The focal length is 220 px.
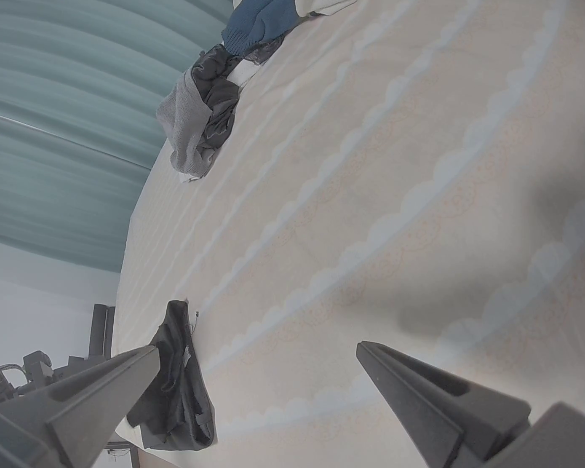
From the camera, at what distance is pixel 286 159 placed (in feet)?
0.745

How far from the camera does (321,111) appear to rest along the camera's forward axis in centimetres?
20.7

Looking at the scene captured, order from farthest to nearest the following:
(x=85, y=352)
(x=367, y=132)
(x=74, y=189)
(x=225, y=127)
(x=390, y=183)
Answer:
(x=85, y=352)
(x=74, y=189)
(x=225, y=127)
(x=367, y=132)
(x=390, y=183)

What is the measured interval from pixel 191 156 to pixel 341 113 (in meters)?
0.270

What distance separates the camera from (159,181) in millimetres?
801

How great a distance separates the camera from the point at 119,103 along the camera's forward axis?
1.034 m

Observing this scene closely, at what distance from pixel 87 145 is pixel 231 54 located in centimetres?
157.5

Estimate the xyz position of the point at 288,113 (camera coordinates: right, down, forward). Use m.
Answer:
(-0.001, -0.145, 0.247)

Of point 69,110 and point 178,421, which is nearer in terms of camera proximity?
point 178,421

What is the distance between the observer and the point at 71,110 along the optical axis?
880 millimetres

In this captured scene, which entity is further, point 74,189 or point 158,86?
point 74,189

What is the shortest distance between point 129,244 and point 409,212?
139.5cm

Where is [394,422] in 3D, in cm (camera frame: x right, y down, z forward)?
(6.2, 10.2, 9.4)

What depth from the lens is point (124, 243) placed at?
1886 mm

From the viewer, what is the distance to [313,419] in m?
0.124

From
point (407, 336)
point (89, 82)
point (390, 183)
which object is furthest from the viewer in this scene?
point (89, 82)

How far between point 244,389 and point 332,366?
0.101 metres

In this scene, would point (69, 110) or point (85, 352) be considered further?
point (85, 352)

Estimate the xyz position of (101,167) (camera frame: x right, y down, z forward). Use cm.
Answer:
(-146.3, -54.8, 125.9)

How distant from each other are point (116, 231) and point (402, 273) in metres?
2.421

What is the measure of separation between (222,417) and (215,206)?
28.1cm

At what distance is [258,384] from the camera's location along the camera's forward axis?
0.166 metres

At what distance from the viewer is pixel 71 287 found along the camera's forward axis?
5.331 feet
